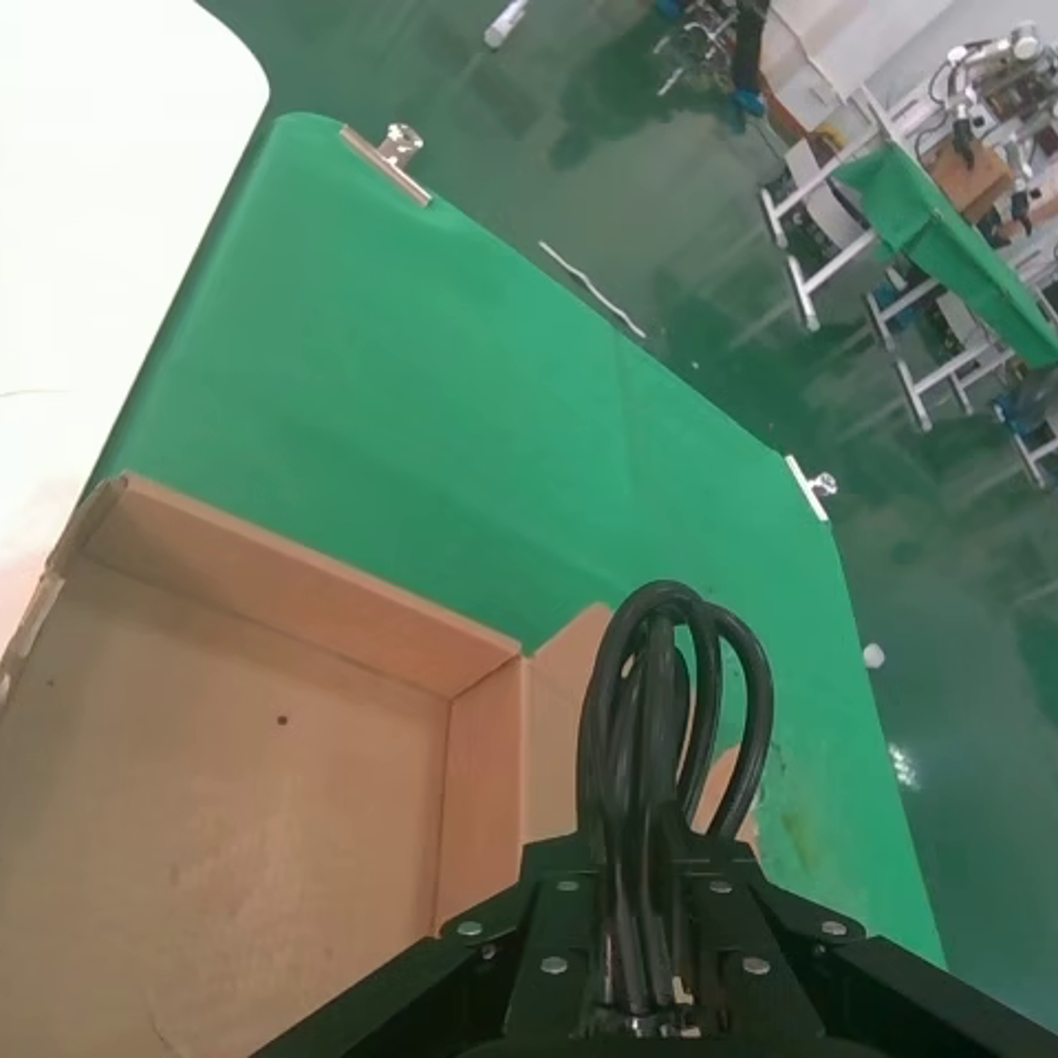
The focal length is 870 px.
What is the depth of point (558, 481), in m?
0.55
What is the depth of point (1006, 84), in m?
4.05
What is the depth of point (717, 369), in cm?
288.6
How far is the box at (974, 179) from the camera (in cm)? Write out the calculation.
Actual size ≈ 37.5 cm
Endpoints: (939, 144), (997, 202)
Apparent size = √((997 − 939)² + (202 − 144)²) = 82 px
Depth = focal length × actual size ÷ apparent size = 870 × 37.5 ÷ 82 = 397.9 cm
